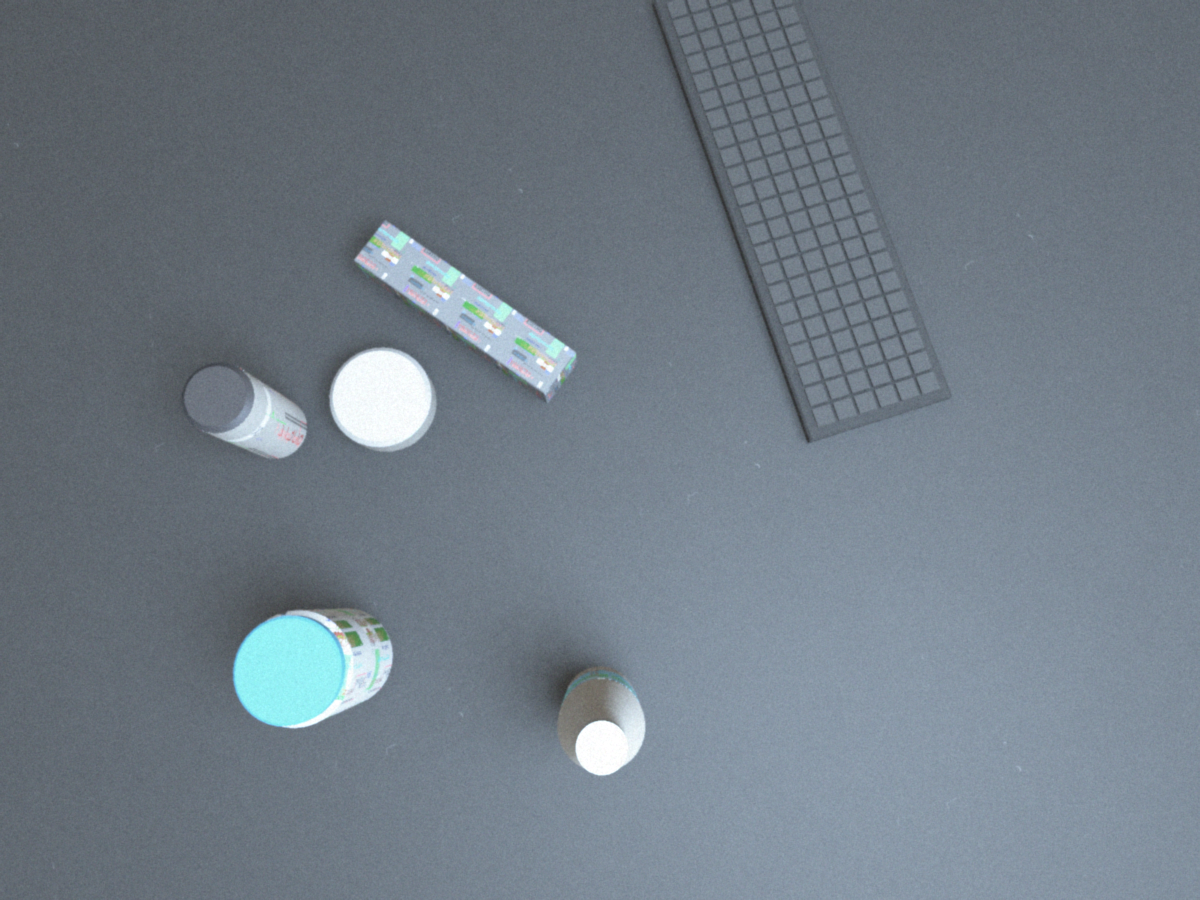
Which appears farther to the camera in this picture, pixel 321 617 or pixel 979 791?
pixel 979 791

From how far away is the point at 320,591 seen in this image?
30.91 inches

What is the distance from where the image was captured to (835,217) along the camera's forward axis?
0.82 m

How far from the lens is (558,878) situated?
0.75 metres

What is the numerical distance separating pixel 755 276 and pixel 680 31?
24.1 cm

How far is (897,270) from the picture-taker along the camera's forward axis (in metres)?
0.82

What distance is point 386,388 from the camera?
2.549ft

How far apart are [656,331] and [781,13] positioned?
319mm

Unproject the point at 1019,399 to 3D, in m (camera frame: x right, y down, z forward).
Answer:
(0.367, -0.044, 0.813)

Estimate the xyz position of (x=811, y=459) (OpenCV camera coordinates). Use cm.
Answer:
(18.3, 0.8, 80.4)

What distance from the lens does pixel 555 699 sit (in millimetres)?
772

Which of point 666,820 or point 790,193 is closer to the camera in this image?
point 666,820

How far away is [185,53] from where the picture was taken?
0.86 metres

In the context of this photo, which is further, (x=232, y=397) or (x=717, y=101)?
(x=717, y=101)

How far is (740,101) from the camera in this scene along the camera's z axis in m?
0.84

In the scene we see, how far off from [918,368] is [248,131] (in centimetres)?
63.7

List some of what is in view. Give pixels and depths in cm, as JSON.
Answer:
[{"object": "box", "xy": [466, 311], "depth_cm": 78.0}, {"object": "can", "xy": [243, 411], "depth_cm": 67.4}]

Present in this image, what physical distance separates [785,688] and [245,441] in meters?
0.48
